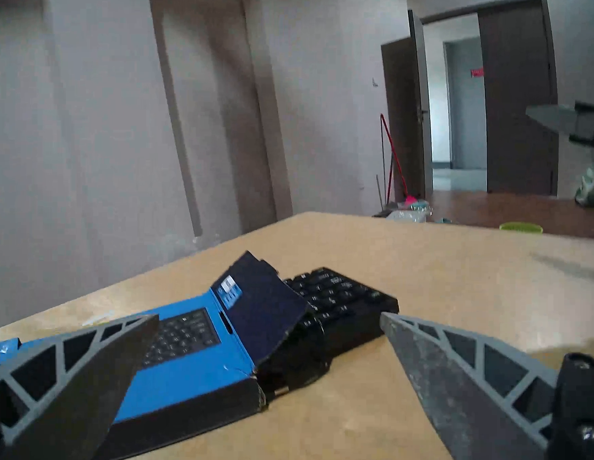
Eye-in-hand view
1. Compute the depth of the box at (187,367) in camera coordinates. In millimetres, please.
237 mm.
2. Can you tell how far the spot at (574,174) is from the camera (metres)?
3.166 m.
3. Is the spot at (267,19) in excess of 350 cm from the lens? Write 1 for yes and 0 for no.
0
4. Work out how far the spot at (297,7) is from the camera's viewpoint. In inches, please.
87.4 in.
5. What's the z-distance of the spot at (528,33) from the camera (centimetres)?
305.1 cm.
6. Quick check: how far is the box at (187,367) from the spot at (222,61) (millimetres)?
2208 mm.
